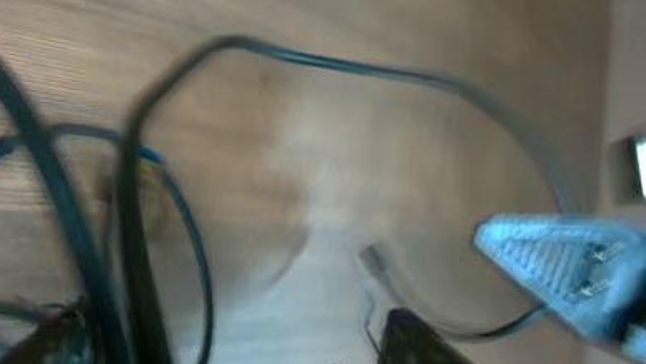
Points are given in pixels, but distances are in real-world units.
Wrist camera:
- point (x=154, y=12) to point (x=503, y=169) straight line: 17.9 inches
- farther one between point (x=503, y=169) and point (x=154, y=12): Point (x=503, y=169)
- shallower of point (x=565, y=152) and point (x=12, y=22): Point (x=12, y=22)
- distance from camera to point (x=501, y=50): 24.0 inches
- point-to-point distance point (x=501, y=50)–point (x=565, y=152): 8.8 inches
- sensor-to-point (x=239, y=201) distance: 13.8 inches
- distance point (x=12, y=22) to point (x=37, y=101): 1.5 inches
